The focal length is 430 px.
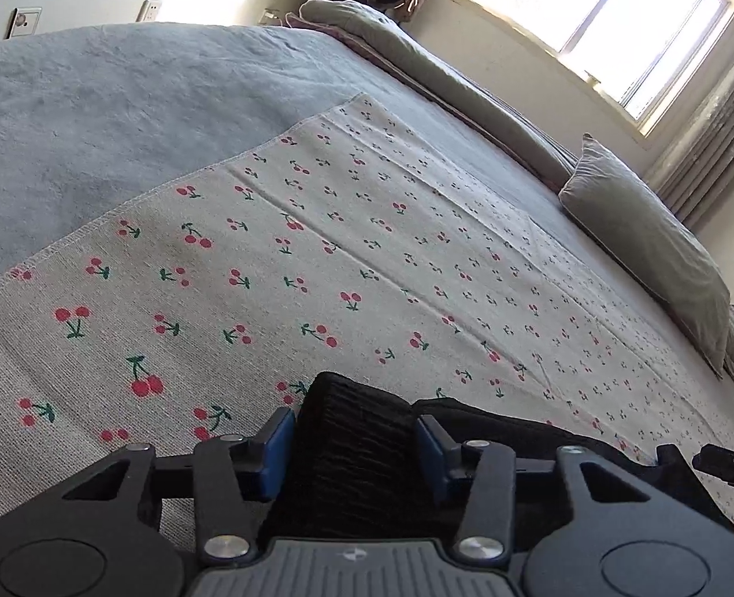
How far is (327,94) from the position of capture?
0.494 metres

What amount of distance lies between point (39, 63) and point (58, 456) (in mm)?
310

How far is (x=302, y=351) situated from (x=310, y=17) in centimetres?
110.6

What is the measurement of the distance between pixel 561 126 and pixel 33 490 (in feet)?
8.726

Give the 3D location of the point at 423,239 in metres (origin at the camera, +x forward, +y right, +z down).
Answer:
(0.359, 0.048, -0.050)

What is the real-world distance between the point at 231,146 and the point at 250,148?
18mm

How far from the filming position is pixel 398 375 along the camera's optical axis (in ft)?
0.728

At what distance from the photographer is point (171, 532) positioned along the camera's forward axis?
0.351ft

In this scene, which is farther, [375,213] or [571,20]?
[571,20]

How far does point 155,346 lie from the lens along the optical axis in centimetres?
15.4

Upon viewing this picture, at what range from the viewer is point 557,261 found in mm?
543

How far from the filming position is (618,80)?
6.689ft

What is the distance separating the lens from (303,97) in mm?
437

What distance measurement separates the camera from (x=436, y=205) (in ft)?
1.376

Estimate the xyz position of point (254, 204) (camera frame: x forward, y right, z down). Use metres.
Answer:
(0.260, -0.070, -0.059)

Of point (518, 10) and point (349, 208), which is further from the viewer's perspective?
point (518, 10)

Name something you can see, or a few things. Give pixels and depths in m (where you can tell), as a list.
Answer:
- pants (356, 448)
- grey bed (50, 100): 0.209 m
- cherry cloth (311, 251): 0.258 m
